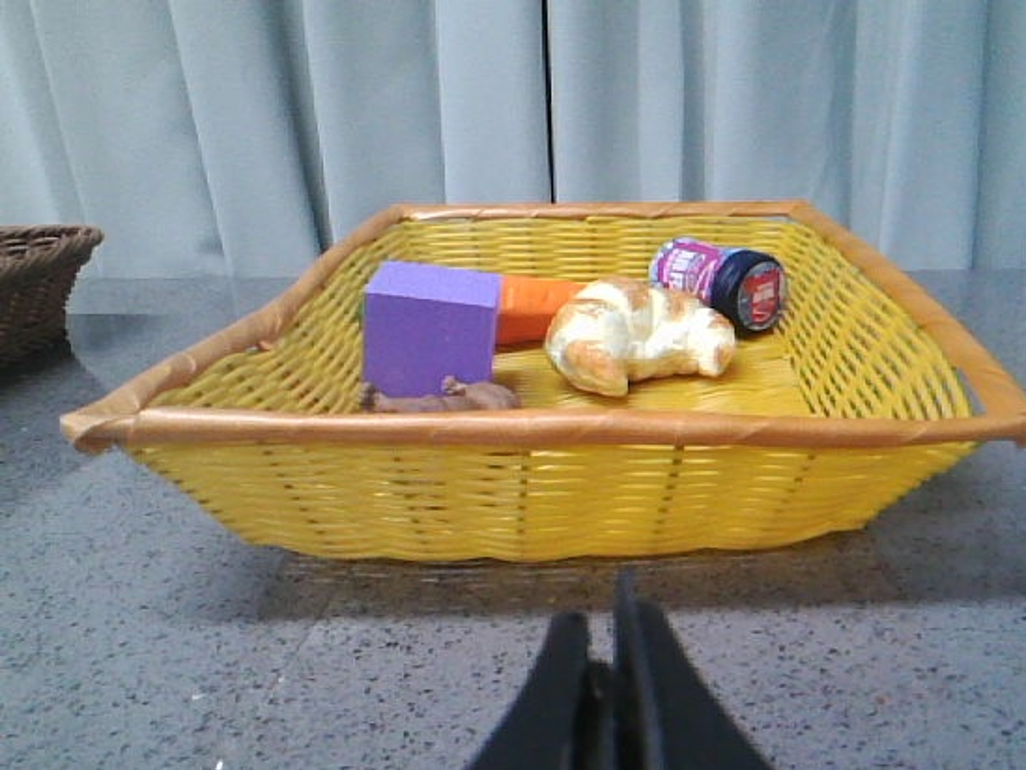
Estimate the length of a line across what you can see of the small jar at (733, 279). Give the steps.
True size ≈ 8.1 cm
Opposite edges: (668, 243), (782, 307)
Apparent size = √((782 - 668)² + (307 - 243)²) = 131 px
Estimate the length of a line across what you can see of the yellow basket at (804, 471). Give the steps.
True size ≈ 28.9 cm
Opposite edges: (123, 386), (1011, 377)
Apparent size = √((1011 - 123)² + (386 - 377)²) = 888 px
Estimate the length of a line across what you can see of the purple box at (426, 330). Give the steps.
True size ≈ 6.0 cm
Opposite edges: (363, 325), (495, 337)
Apparent size = √((495 - 363)² + (337 - 325)²) = 133 px
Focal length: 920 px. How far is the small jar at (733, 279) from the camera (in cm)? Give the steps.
Depth = focal length · true size / apparent size = 920 · 8.1 / 131 = 56.9 cm
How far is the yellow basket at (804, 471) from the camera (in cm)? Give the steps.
Depth = focal length · true size / apparent size = 920 · 28.9 / 888 = 29.9 cm
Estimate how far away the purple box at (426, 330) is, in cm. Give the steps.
Depth = focal length · true size / apparent size = 920 · 6.0 / 133 = 41.5 cm
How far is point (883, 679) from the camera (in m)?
0.266
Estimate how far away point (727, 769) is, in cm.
7.7
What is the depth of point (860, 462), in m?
0.278
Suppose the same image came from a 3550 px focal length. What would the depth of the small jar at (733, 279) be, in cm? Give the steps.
Depth = focal length · true size / apparent size = 3550 · 8.1 / 131 = 219.5 cm
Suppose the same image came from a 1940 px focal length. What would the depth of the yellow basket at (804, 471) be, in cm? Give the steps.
Depth = focal length · true size / apparent size = 1940 · 28.9 / 888 = 63.1 cm
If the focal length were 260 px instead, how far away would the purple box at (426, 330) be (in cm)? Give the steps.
Depth = focal length · true size / apparent size = 260 · 6.0 / 133 = 11.7 cm
